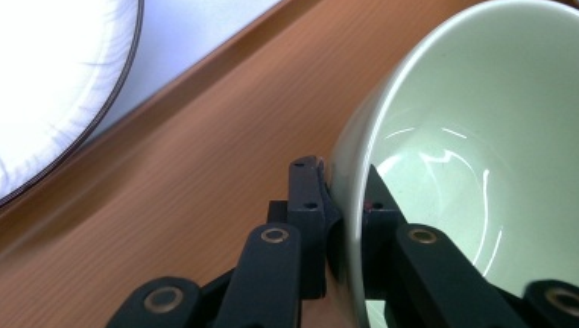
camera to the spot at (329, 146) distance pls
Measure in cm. That's 15.8 centimetres.
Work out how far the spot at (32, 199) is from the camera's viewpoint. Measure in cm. The spot at (32, 199) sits about 12.1 centimetres away.
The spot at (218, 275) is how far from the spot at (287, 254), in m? 0.084 metres
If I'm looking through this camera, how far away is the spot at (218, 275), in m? Roughly 0.138 metres from the viewpoint.
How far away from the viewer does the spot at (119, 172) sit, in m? The depth is 0.135 metres.
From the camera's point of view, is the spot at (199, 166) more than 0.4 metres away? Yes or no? No
